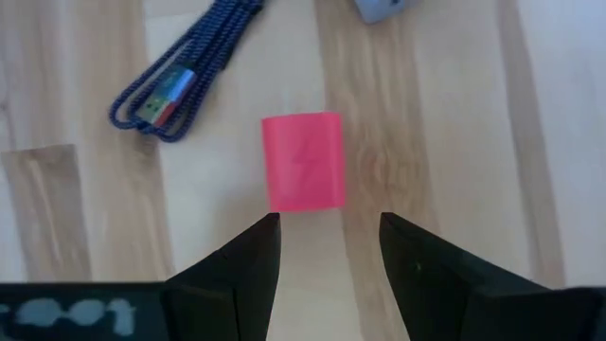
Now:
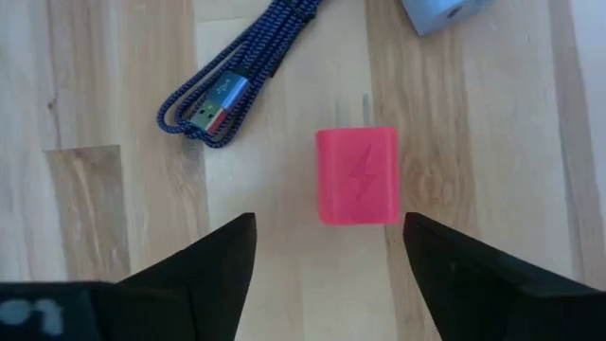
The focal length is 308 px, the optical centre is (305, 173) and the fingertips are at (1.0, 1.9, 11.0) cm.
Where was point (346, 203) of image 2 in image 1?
[291, 189]
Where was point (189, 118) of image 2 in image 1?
[137, 113]
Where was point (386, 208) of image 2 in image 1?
[331, 192]
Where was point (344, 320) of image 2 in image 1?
[307, 309]
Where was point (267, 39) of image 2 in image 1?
[214, 31]
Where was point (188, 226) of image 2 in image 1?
[147, 222]
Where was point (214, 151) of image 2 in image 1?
[169, 145]
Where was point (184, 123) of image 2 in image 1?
[135, 119]
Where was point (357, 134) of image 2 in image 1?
[299, 121]
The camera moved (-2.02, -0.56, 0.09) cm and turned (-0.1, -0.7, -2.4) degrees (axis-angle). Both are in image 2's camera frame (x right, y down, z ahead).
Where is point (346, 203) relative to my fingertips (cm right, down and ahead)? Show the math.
Match in image 1: (291, 189)
Lens distortion: small
Without the rotation = (291, 189) rotated by (0.1, 0.7, 2.4) degrees = (294, 188)
Parallax in x = 294 - 346 = -52 px
Pixels from centre = 294 - 305 = -11 px
Depth = (focal length × move right - pixels from centre × move ahead) / parallax = (308 × (-2.02) - (-11) × 0.09) / (-52) = (-622.16 - (-0.99)) / (-52) = -621.17 / (-52) = 11.9 cm
Right of the camera = (x - centre x) × depth / focal length = (346 - 305) × 11.9 / 308 = 1.6 cm
Down from the camera = (y - centre y) × depth / focal length = (203 - 173) × 11.9 / 308 = 1.2 cm
Offset = (right, down, depth) - fingertips = (1.6, 1.2, 11.9) - (1.0, 1.9, 11.0) = (0.6, -0.7, 0.9) cm
Between the fingers? maybe
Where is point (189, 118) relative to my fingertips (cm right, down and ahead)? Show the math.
Match in image 1: (137, 113)
Lens distortion: small
Without the rotation = (137, 113) rotated by (0.1, 0.7, 2.4) degrees = (144, 106)
Parallax in x = 144 - 189 = -45 px
Pixels from centre = 144 - 305 = -161 px
Depth = (focal length × move right - pixels from centre × move ahead) / parallax = (308 × (-2.02) - (-161) × 0.09) / (-45) = (-622.16 - (-14.49)) / (-45) = -607.67 / (-45) = 13.5 cm
Right of the camera = (x - centre x) × depth / focal length = (189 - 305) × 13.5 / 308 = -5.1 cm
Down from the camera = (y - centre y) × depth / focal length = (118 - 173) × 13.5 / 308 = -2.4 cm
Offset = (right, down, depth) - fingertips = (-5.1, -2.4, 13.5) - (1.0, 1.9, 11.0) = (-6.1, -4.3, 2.5) cm
Between the fingers? no
